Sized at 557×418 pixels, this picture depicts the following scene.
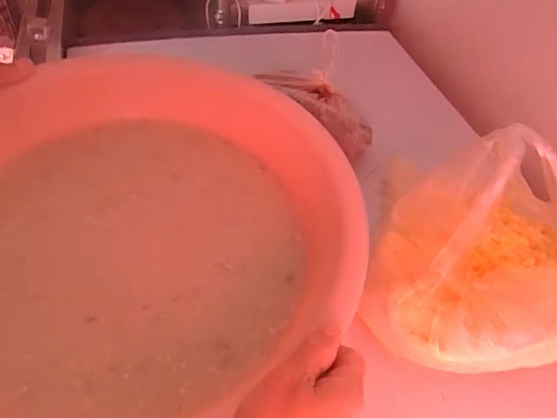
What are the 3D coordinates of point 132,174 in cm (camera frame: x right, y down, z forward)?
(-14.5, -3.4, 45.3)

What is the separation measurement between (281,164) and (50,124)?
0.761ft

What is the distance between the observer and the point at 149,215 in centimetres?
43.1

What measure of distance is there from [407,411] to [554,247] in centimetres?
21.0

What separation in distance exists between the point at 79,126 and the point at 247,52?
0.594 meters

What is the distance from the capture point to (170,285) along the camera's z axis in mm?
395

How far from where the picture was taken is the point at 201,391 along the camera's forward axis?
0.344 m

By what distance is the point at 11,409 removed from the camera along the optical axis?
322mm

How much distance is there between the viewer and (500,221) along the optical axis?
0.440 m

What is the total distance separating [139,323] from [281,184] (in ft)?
0.641

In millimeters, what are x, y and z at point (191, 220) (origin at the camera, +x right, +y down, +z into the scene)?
(-83, 11, 439)

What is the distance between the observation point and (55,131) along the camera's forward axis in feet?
1.485

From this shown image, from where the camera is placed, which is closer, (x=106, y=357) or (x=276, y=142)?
(x=106, y=357)

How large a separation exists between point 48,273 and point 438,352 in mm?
334

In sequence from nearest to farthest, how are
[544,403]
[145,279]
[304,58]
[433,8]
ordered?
[145,279], [544,403], [304,58], [433,8]

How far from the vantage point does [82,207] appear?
0.423 metres

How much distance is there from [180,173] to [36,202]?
0.436 feet

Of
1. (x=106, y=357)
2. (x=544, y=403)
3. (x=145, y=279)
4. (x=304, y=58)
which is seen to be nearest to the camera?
(x=106, y=357)

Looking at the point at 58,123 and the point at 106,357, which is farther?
the point at 58,123

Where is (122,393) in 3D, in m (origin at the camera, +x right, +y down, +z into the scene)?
(-0.115, 0.137, 0.337)

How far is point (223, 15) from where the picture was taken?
3.080ft

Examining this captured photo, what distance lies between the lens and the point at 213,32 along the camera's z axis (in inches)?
36.99
